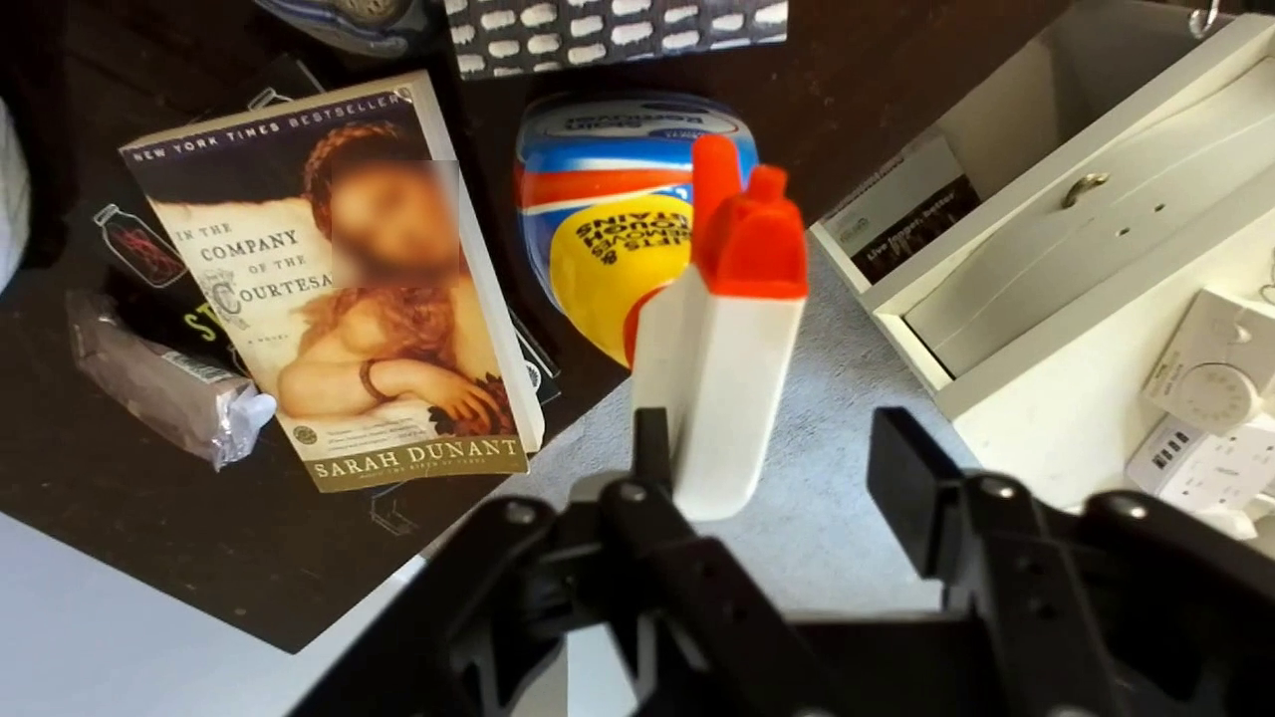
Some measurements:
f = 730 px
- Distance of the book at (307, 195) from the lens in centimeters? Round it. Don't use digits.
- thirty-three centimetres
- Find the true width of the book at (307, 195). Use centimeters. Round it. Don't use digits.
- thirteen centimetres
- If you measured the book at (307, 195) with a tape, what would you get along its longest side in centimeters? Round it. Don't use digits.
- twenty-one centimetres
